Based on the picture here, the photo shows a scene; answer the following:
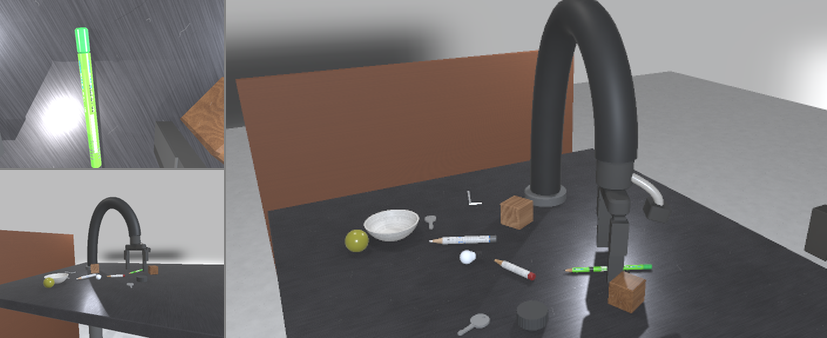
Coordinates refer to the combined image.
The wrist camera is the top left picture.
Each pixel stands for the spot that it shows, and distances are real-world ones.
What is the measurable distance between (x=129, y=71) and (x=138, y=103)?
24 millimetres

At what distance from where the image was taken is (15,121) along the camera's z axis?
0.372ft

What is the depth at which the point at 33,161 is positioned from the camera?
4.82 inches

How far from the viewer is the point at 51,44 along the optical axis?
99 mm

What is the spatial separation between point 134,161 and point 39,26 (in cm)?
11.8

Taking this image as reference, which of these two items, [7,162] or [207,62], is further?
[7,162]

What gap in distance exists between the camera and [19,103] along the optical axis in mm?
110

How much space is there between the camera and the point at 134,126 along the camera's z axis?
114 mm

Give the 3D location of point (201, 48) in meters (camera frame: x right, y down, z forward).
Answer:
(0.057, -0.023, 0.100)

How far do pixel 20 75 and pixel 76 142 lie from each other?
0.203 feet

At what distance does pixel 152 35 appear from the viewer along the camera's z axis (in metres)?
0.098

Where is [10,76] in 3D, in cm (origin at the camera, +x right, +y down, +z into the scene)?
(-6.8, -0.5, 10.5)

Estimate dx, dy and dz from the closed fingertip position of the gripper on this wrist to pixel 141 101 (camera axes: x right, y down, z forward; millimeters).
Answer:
(44, -24, 3)

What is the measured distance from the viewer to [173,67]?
0.103m

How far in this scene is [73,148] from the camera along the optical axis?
0.119m

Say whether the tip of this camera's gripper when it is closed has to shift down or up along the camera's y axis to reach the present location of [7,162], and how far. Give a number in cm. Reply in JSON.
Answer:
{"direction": "down", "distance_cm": 2.5}

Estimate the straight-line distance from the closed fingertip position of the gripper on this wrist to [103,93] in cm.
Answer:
3.5

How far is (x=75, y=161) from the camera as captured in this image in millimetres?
122

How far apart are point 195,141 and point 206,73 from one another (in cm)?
5.2

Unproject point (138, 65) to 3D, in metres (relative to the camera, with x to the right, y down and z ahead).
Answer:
(0.017, -0.012, 0.103)

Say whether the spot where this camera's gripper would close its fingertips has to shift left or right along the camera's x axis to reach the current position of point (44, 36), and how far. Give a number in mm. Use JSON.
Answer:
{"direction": "left", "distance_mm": 19}

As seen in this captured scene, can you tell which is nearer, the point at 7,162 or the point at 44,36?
the point at 44,36

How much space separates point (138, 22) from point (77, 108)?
0.070m

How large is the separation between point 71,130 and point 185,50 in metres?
0.096
